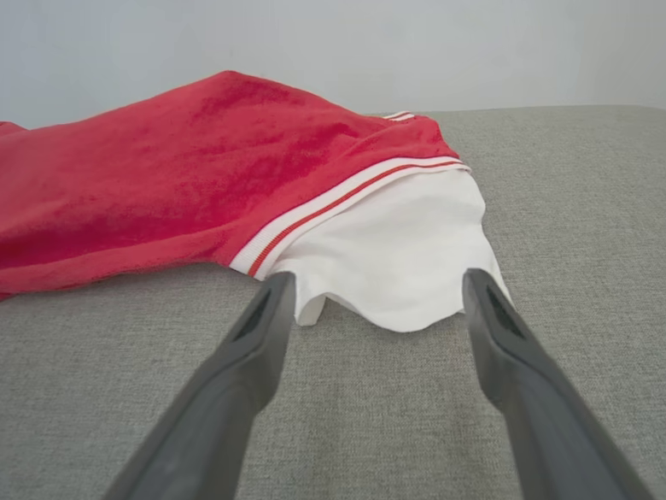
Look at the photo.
Measured from the camera, the surface at x=62, y=338 is 215mm away.
Between the surface at x=161, y=390 and the surface at x=332, y=43, the one lying at greater depth is the surface at x=332, y=43.
The distance between the lens and the surface at x=290, y=26 is 573mm.
Depth-wise, of the surface at x=509, y=80 and the surface at x=587, y=301, the nearer is the surface at x=587, y=301.
